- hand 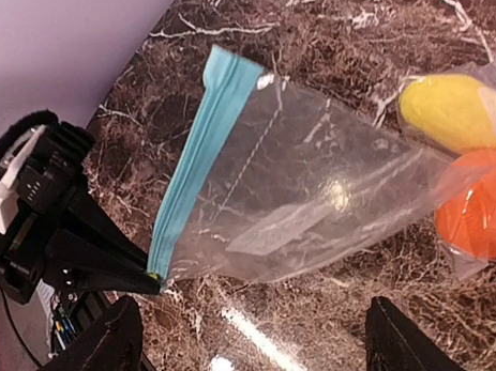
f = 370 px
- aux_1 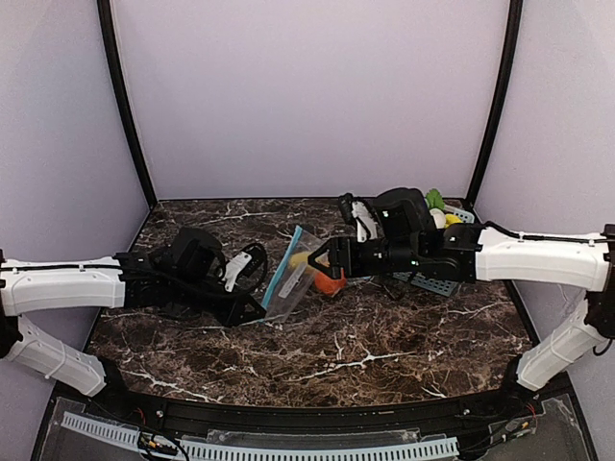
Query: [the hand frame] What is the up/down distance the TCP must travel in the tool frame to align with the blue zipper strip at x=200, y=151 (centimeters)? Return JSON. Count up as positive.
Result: {"up_cm": 2.2}
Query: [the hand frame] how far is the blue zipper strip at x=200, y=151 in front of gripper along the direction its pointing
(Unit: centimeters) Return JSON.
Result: {"value_cm": 5.8}
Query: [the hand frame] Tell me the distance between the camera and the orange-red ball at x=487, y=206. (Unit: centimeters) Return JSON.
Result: {"value_cm": 18.9}
